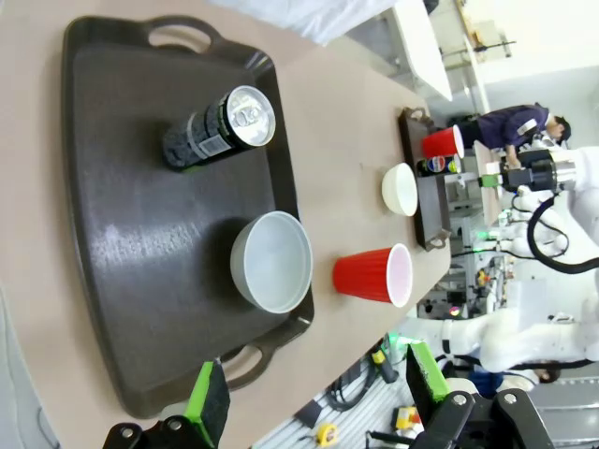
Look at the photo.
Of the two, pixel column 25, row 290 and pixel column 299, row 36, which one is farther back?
pixel column 299, row 36
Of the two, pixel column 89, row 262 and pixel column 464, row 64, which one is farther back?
pixel column 464, row 64
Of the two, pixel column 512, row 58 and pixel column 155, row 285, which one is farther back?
pixel column 512, row 58
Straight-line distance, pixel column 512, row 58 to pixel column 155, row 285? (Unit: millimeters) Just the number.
4207
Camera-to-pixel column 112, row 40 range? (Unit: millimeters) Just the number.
280
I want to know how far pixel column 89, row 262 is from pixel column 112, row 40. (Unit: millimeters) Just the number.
228
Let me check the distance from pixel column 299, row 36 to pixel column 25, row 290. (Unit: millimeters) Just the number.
578
